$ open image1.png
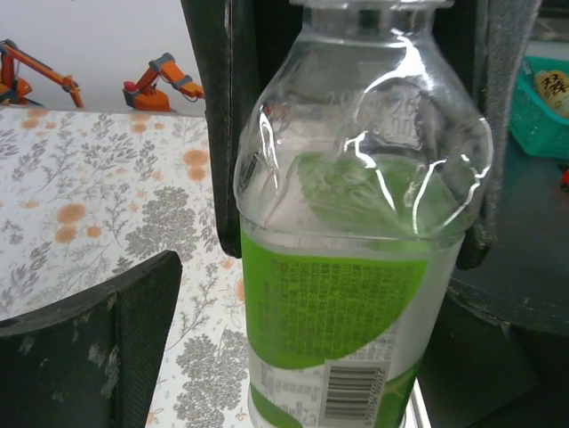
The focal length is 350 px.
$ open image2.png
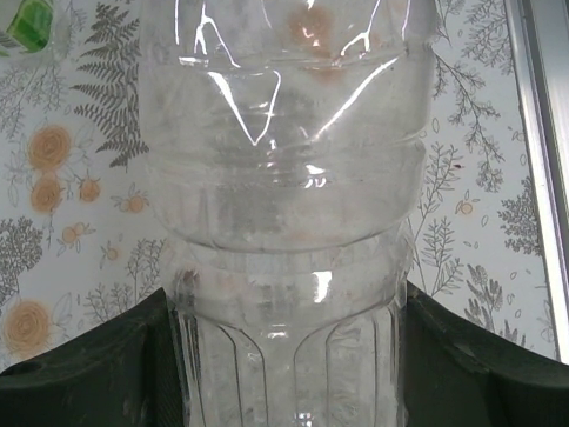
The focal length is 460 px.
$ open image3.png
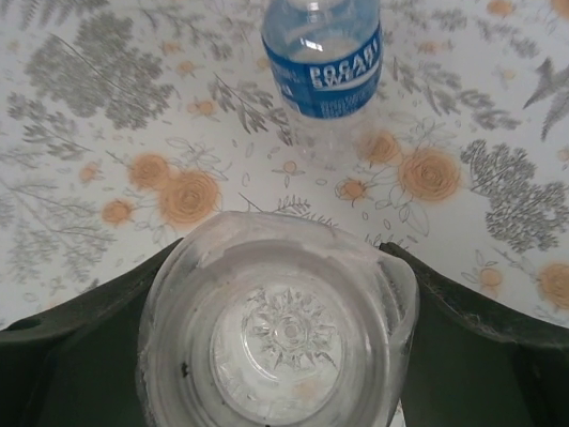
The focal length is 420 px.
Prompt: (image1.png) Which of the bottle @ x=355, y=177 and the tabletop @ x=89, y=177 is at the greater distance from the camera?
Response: Looks like the tabletop.

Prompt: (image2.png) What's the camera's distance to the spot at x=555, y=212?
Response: Looks like 0.303 m.

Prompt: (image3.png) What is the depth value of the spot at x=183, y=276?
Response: 0.124 m from the camera.

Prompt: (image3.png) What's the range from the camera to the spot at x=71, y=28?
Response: Close to 0.392 m.

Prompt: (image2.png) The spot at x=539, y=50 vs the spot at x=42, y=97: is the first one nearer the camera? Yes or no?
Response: yes

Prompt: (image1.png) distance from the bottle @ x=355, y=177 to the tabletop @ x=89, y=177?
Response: 0.613 m or so.

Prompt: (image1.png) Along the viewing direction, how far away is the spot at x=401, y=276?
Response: Approximately 0.075 m.

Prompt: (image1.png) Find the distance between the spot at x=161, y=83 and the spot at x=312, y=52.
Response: roughly 0.744 m

